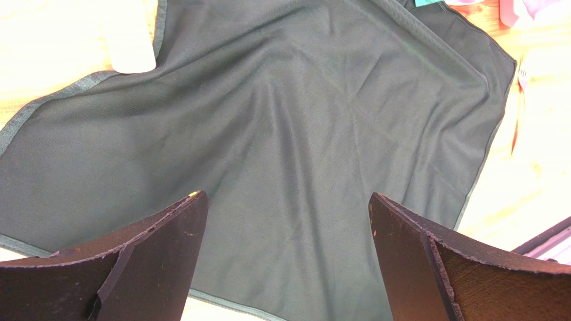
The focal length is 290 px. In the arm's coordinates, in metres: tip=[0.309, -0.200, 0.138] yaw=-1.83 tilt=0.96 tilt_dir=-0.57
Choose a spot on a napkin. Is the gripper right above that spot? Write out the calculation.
Napkin: pixel (301, 121)
Spot straight below the gripper: (232, 185)
Gap right in the image ≈ 0.069 m
Gap up in the image ≈ 0.064 m
Image right, in the arm's axes = (cos(yaw), sin(yaw)) = (cos(-1.83), sin(-1.83)) = (-0.256, -0.967)
Image up, in the arm's axes = (-sin(yaw), cos(yaw)) = (0.967, -0.256)
Move = gap right * image right + gap up * image up = 0.069 * (-0.256, -0.967) + 0.064 * (0.967, -0.256) = (0.044, -0.083) m
New position = tip + move = (0.309, -0.200) + (0.044, -0.083) = (0.353, -0.283) m
Distance to move = sqrt(0.044^2 + (-0.083)^2) = 0.094 m
Lined up (within 0.02 m)? 0.094 >= 0.02, so no
